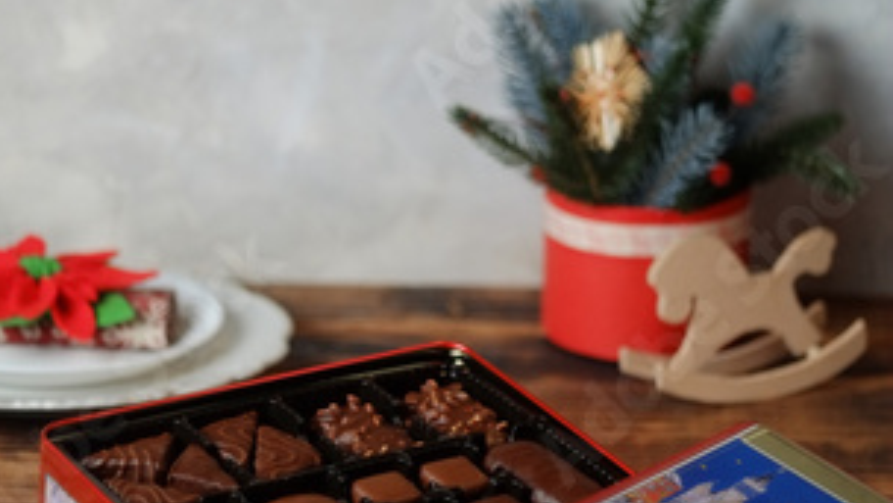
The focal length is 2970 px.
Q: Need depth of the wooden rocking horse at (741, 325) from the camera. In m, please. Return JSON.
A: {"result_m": 1.551}
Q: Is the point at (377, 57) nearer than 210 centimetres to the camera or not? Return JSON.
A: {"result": true}
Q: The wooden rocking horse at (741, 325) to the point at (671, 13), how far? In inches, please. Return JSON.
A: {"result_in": 7.7}
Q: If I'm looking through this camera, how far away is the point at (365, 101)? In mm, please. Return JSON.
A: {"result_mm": 1679}
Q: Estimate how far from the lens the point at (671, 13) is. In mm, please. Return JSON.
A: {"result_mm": 1649}
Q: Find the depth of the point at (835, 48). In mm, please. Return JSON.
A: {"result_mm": 1657}
